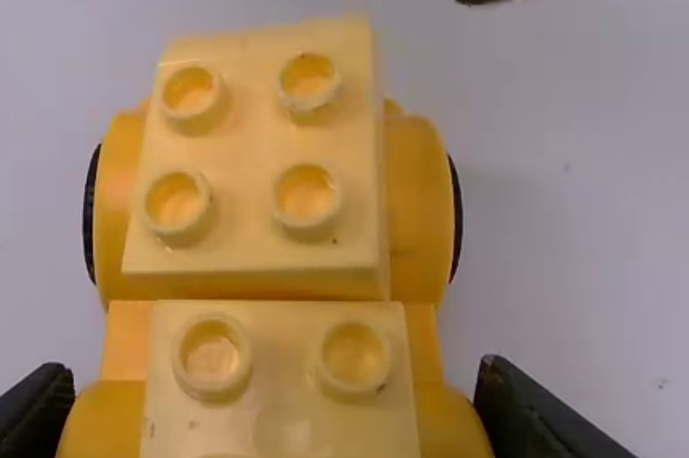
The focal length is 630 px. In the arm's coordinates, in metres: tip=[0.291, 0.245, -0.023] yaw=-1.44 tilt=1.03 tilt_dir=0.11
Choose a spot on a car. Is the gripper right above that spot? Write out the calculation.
Car: at (263, 257)
Spot straight below the gripper: (272, 396)
Gap right in the image ≈ -0.001 m
Gap up in the image ≈ 0.010 m
Image right, in the arm's axes = (cos(yaw), sin(yaw)) = (cos(-1.44), sin(-1.44)) = (0.130, -0.991)
Image up, in the arm's axes = (-sin(yaw), cos(yaw)) = (0.991, 0.130)
Move = gap right * image right + gap up * image up = -0.001 * (0.130, -0.991) + 0.010 * (0.991, 0.130) = (0.010, 0.002) m
Target = tip + move = (0.291, 0.245) + (0.010, 0.002) = (0.301, 0.247) m
Length of the move = sqrt(0.010^2 + 0.002^2) = 0.010 m
Lined up (within 0.02 m)? 0.010 < 0.02, so yes
